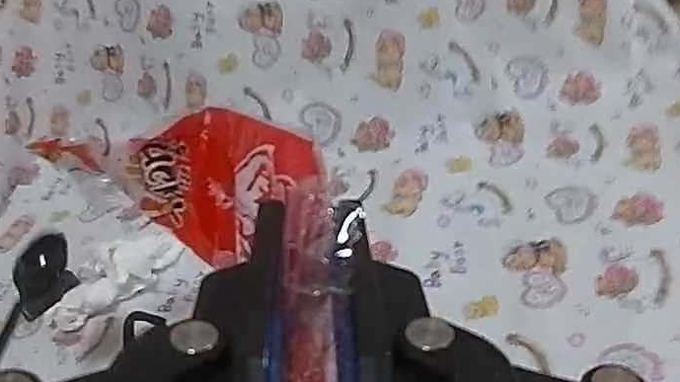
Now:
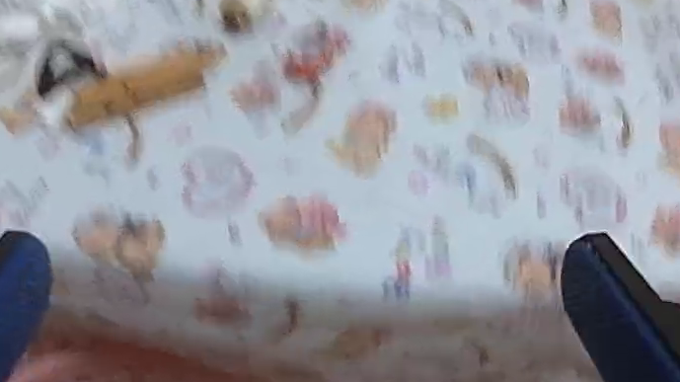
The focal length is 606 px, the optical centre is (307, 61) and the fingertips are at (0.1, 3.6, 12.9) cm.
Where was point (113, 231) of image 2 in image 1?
out of view
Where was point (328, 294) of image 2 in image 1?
out of view
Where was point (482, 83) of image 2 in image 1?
[520, 267]
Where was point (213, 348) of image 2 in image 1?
out of view
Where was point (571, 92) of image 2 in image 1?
[608, 254]
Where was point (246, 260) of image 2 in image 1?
out of view
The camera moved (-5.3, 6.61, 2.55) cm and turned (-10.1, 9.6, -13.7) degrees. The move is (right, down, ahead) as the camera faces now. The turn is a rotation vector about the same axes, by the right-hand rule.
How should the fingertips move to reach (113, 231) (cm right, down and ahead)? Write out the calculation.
Same point in image 1: out of view, so can't triangulate
Depth ≈ 22.5 cm
Right of the camera ≈ -7.7 cm
Down from the camera ≈ 6.7 cm
From the fingertips = (right, down, depth) − fingertips = (-7.7, 6.7, 22.5) − (0.1, 3.6, 12.9) = (-7.8, 3.1, 9.6) cm
Between the fingers? no
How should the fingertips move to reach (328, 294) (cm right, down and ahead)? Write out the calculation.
Same point in image 1: out of view, so can't triangulate
Depth ≈ 21.4 cm
Right of the camera ≈ 0.8 cm
Down from the camera ≈ 8.7 cm
From the fingertips = (right, down, depth) − fingertips = (0.8, 8.7, 21.4) − (0.1, 3.6, 12.9) = (0.7, 5.1, 8.5) cm
Between the fingers? no
